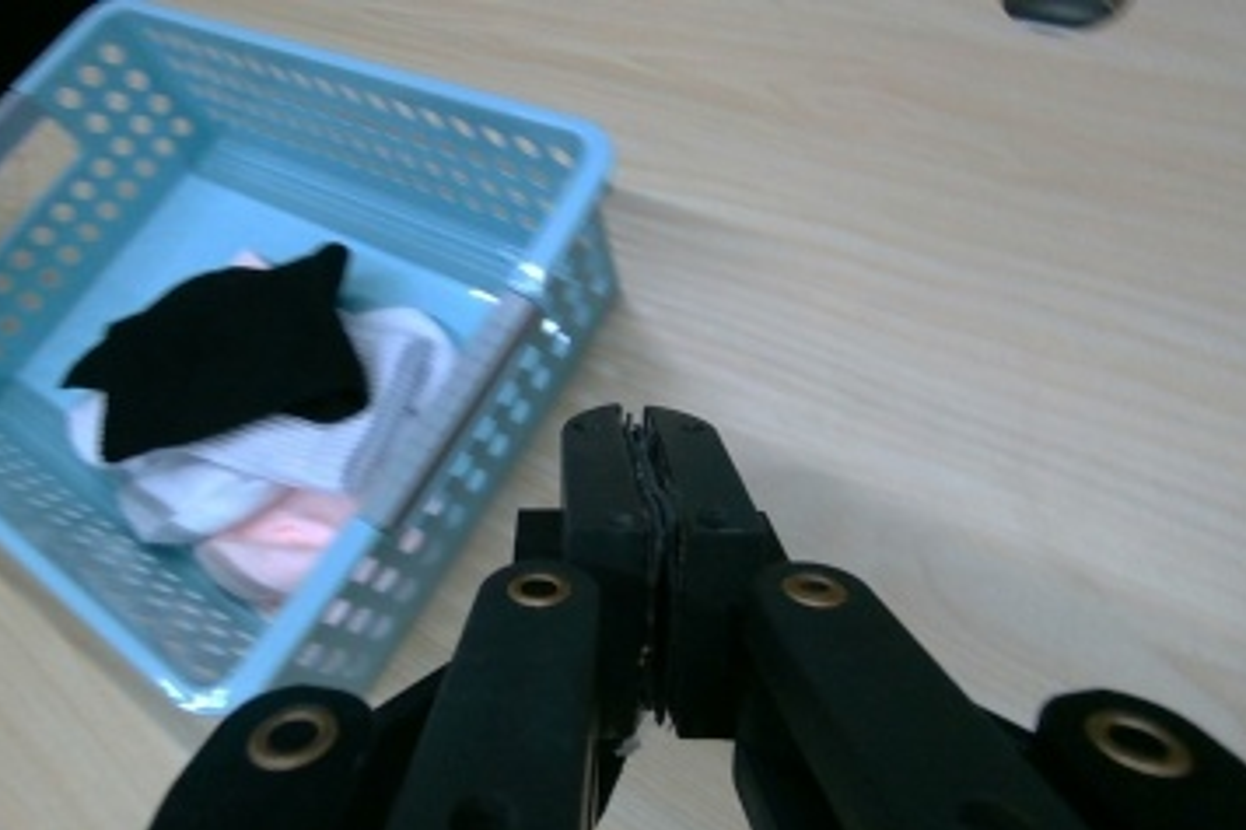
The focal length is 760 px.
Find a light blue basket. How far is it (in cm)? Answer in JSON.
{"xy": [271, 148], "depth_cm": 39.7}
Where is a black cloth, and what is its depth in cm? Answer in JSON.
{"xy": [236, 355], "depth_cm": 30.0}
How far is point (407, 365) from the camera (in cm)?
29.5
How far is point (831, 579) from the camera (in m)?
0.072
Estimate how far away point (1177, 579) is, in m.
0.227
